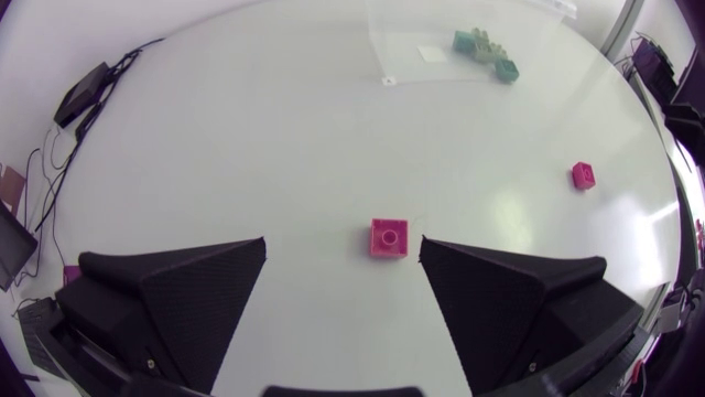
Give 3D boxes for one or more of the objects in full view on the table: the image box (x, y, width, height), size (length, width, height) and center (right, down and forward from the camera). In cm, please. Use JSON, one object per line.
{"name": "pink plastic block", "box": [370, 218, 38, 40], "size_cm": [3.3, 3.2, 2.2], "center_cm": [3.1, 3.8, 22.1]}

